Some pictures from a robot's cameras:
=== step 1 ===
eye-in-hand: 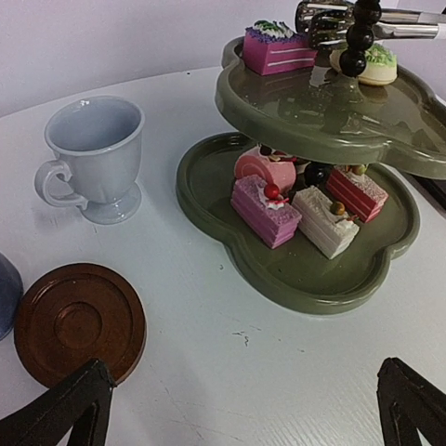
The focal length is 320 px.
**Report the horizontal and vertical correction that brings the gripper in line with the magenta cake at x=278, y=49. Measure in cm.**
Go 2.5 cm to the right and 11.4 cm up.

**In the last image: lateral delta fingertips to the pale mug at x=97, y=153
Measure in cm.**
About 10.9 cm to the left, I think.

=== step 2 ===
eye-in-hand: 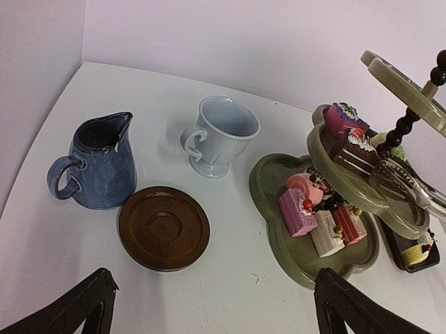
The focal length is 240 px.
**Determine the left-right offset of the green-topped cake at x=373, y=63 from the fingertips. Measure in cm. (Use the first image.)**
11.6 cm to the right or so.

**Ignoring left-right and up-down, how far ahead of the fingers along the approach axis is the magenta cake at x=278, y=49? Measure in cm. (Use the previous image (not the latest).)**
I'd say 21.0 cm.

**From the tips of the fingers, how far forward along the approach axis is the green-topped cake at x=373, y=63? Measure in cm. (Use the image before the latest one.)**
About 22.4 cm along the axis.

